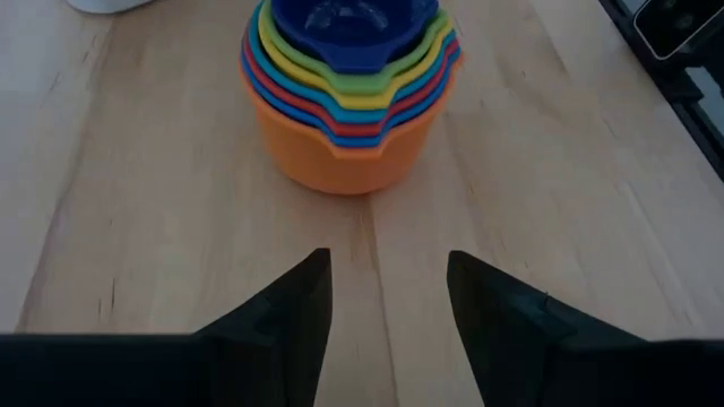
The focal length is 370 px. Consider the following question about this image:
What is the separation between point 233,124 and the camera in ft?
0.626

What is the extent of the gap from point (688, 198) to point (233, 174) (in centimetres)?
23.8

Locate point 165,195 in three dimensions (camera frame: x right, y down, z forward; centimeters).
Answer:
(-9.2, -0.6, 16.8)

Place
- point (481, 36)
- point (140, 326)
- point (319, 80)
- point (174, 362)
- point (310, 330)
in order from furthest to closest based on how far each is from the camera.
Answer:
point (481, 36), point (140, 326), point (319, 80), point (310, 330), point (174, 362)

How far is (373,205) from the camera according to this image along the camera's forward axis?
0.576 ft

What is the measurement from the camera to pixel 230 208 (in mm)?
168

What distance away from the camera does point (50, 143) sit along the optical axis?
0.176 meters

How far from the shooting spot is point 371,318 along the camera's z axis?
151 mm

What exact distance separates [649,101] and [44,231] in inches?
13.17

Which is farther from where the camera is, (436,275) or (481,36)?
(481,36)

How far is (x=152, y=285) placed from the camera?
14.9 cm

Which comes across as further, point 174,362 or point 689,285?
point 689,285

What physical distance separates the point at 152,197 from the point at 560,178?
0.204m

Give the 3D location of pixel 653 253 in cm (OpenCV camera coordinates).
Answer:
(14.1, 2.3, 17.7)

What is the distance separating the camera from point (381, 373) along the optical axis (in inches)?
5.55

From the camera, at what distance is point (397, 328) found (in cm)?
15.0

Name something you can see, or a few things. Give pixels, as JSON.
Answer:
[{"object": "orange cup", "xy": [341, 159]}]

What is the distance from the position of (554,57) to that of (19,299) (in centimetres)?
31.0
